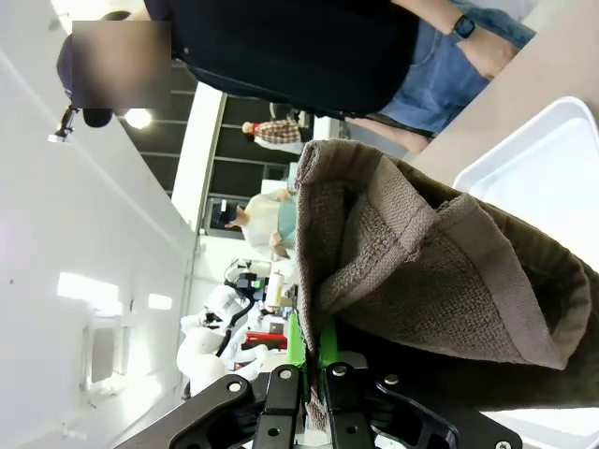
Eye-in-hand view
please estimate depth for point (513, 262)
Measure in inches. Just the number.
4.1
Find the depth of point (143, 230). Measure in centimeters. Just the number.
347.8
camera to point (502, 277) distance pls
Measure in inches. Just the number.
4.2
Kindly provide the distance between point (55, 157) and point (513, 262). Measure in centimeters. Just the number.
249.5
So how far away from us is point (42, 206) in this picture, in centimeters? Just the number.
176.1
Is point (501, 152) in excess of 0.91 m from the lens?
No.
